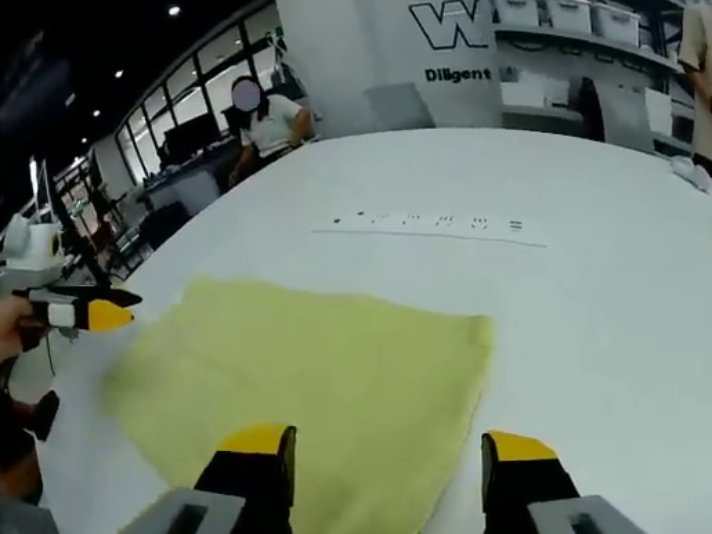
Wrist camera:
(1) What depth would a depth sensor at the camera report for point (184, 222)? Answer in cm. Roughly is fine.
Solution: around 212 cm
(2) Less than 20 cm from the camera: is that where point (145, 371) is? Answer yes or no.
Solution: no
(3) If you measured from the camera, would point (261, 269) or point (150, 216) be closer?
Solution: point (261, 269)
(4) In the actual world, point (553, 305) is how far from point (184, 222)? Answer in cm. Roughly is fine.
Solution: around 253 cm
(5) Tell me how far into the scene point (231, 74) sits, measured from the camera. Answer in cm. Roughly is fine.
Solution: around 306 cm
(6) What's the camera depth reading for point (553, 305)? Answer in cm. Roughly is fine.
Solution: around 20 cm
(7) At what distance from the camera does point (297, 381) appear? Answer in cm. Roughly is fine.
Solution: around 20 cm
